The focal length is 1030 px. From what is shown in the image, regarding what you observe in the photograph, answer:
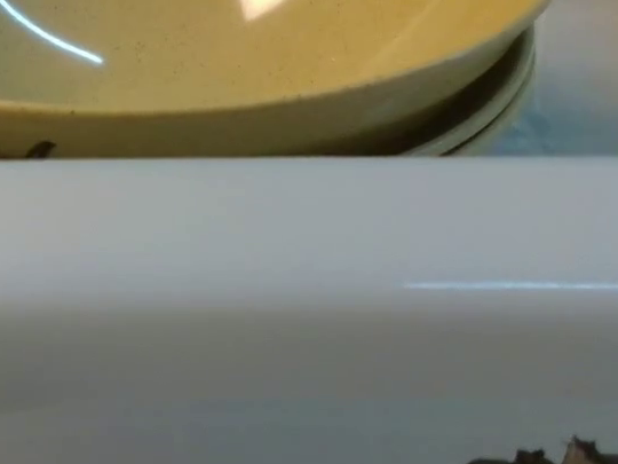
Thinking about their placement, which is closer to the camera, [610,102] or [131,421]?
[131,421]

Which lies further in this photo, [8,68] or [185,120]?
[8,68]

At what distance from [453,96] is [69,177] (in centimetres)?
13.0

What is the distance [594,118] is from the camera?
46.8cm

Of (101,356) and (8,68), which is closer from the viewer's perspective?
(101,356)

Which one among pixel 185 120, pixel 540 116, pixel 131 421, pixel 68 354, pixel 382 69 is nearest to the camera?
pixel 68 354

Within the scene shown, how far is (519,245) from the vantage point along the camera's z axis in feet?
0.453

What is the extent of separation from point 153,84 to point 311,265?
0.257 metres

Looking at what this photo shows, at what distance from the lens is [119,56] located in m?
0.382

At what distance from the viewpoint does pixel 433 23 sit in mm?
330

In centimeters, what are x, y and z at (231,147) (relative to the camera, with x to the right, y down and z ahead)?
(-1.6, -1.8, 21.8)

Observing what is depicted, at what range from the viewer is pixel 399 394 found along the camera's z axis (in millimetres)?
138

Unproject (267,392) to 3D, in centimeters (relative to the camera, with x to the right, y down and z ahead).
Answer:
(-0.5, 2.1, 13.6)

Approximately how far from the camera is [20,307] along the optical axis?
0.127 metres

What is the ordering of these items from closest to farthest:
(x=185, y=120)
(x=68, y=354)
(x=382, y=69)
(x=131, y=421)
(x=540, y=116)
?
1. (x=68, y=354)
2. (x=131, y=421)
3. (x=185, y=120)
4. (x=382, y=69)
5. (x=540, y=116)

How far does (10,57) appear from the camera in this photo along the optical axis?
35.7cm

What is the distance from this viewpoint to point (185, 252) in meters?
0.133

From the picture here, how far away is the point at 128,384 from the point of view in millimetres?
134

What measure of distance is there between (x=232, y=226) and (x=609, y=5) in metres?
0.464

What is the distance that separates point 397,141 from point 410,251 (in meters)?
0.110

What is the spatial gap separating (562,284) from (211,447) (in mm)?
71

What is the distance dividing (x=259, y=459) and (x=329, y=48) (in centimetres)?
21.2

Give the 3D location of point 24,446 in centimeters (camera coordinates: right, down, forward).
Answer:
(-4.9, 3.7, 17.4)
